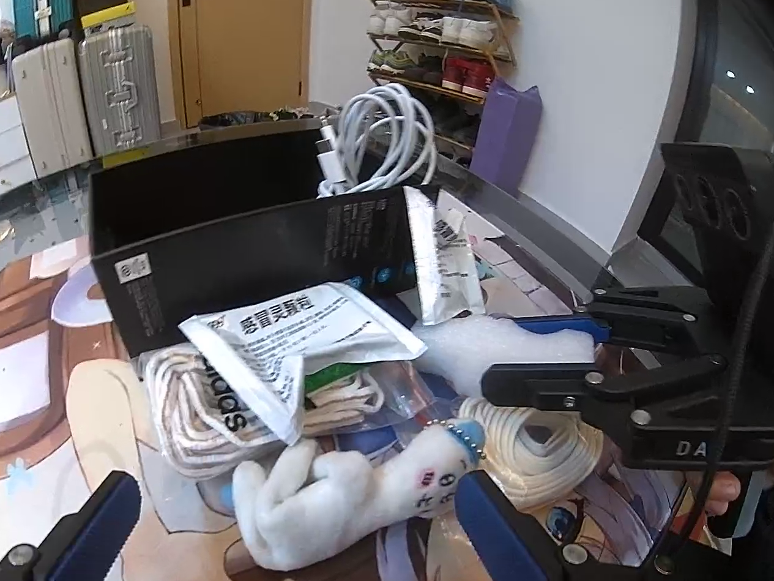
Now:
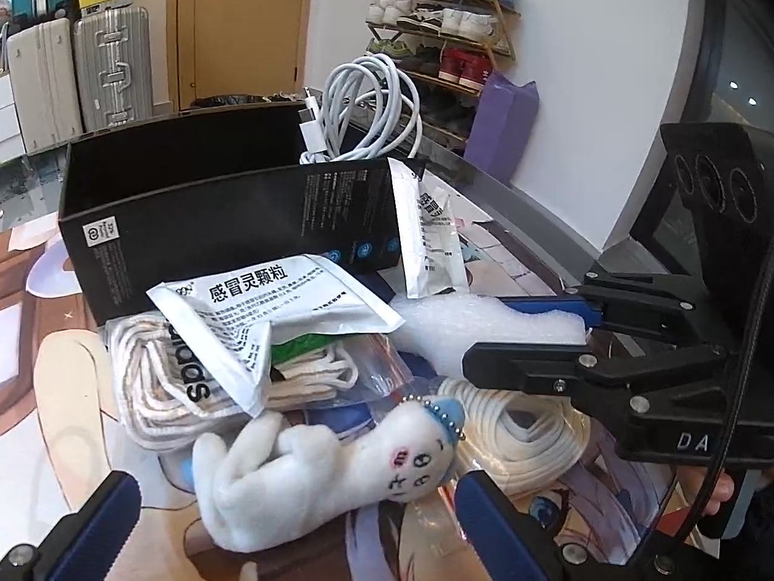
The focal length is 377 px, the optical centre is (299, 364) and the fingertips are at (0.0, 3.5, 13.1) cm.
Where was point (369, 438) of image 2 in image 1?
[397, 461]
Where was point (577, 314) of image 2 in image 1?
[586, 332]
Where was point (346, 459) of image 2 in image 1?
[377, 482]
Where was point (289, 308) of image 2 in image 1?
[317, 338]
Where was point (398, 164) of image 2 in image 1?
[413, 193]
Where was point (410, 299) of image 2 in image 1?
[430, 325]
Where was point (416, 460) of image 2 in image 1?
[442, 480]
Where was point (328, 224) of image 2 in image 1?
[350, 253]
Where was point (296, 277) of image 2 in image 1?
[322, 306]
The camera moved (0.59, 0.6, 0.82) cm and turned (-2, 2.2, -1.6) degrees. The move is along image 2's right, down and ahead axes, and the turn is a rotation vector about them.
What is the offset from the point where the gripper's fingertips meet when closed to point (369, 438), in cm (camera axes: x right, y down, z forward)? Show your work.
Same point in image 1: (397, 461)
Lens distortion: too large to triangulate
Estimated depth ≈ 11.5 cm
Right of the camera = (x − centre x) × depth / focal length = (369 − 299) × 11.5 / 377 = 2.1 cm
Down from the camera = (y − centre y) × depth / focal length = (438 − 364) × 11.5 / 377 = 2.3 cm
Offset = (right, down, depth) − fingertips = (2.1, 2.3, 11.5) − (0.0, 3.5, 13.1) = (2.1, -1.2, -1.6) cm
Between the fingers? maybe
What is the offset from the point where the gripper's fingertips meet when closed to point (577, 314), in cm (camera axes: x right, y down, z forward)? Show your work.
Same point in image 1: (586, 332)
Lens distortion: too large to triangulate
Estimated depth ≈ 13.4 cm
Right of the camera ≈ 12.5 cm
Down from the camera ≈ -2.2 cm
Offset = (right, down, depth) − fingertips = (12.5, -2.2, 13.4) − (0.0, 3.5, 13.1) = (12.5, -5.7, 0.3) cm
Between the fingers? no
